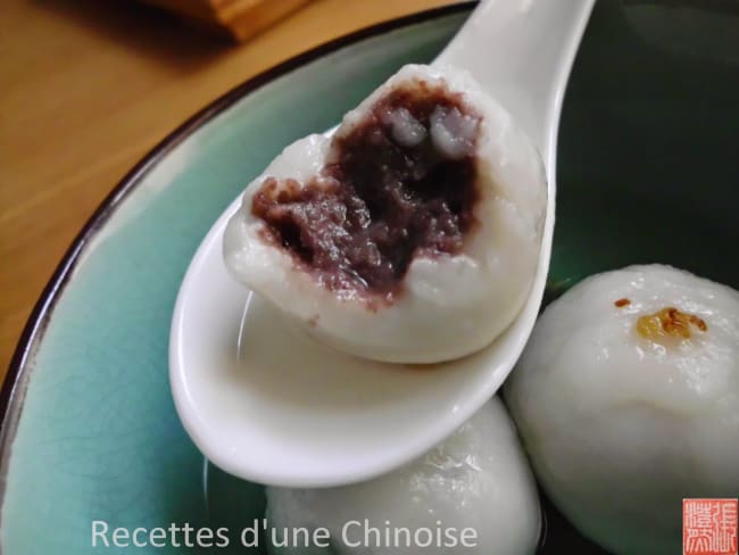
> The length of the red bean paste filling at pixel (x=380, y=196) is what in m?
about 0.028 metres
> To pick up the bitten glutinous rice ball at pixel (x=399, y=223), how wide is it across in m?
about 0.039 metres
